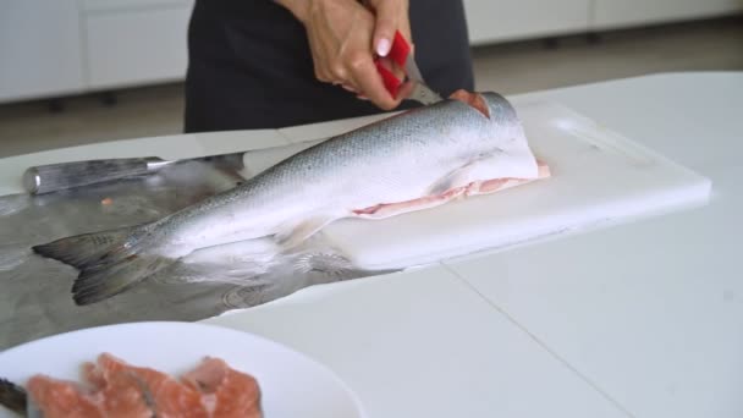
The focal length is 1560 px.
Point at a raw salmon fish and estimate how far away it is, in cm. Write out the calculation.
Position in the image: (323, 190)
Edges: (37, 252), (521, 127)
Size in the image = √((521 − 37)² + (252 − 127)²) = 500 px
Actual size ≈ 45.3 cm
Distance = focal length × actual size ÷ size in the image = 1560 × 45.3 ÷ 500 = 141.3 cm
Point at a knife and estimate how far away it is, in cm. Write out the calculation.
Position in the image: (109, 171)
Edges: (23, 179), (241, 157)
Size in the image = √((241 − 23)² + (179 − 157)²) = 219 px
Actual size ≈ 20.7 cm
Distance = focal length × actual size ÷ size in the image = 1560 × 20.7 ÷ 219 = 147.5 cm
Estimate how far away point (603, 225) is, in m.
1.436
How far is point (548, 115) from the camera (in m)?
1.658
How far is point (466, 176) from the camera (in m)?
1.446
